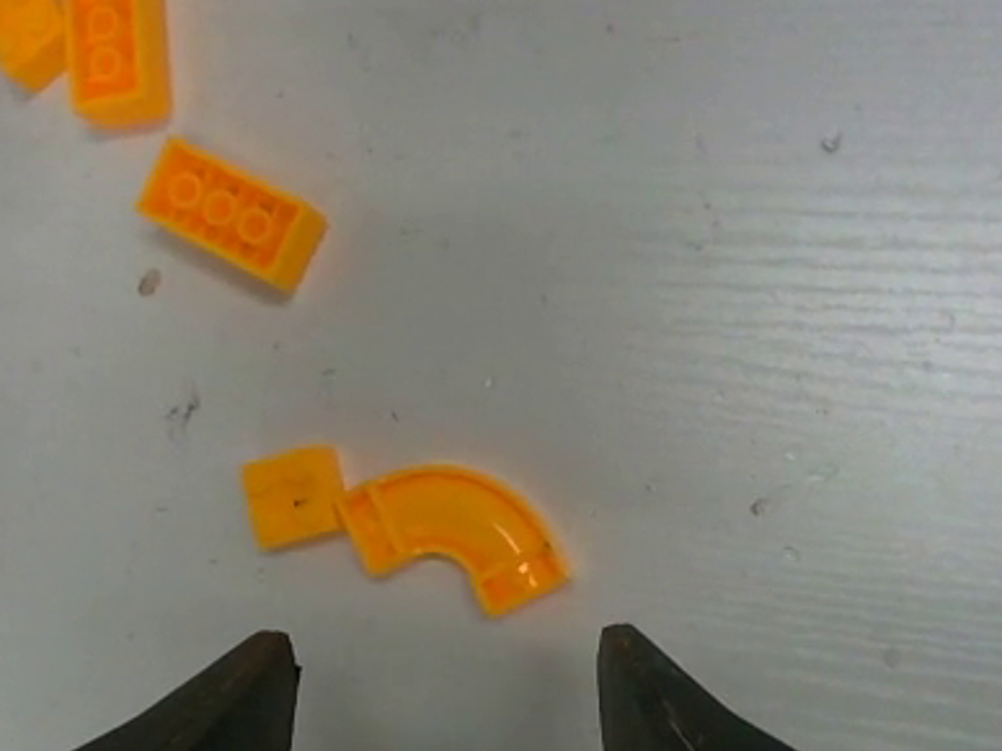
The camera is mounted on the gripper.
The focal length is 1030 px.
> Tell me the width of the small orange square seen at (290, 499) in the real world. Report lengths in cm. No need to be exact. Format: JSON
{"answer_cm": 2}
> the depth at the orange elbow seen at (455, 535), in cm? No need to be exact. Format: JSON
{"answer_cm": 18}
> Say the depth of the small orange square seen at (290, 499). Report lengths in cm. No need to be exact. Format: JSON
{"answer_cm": 19}
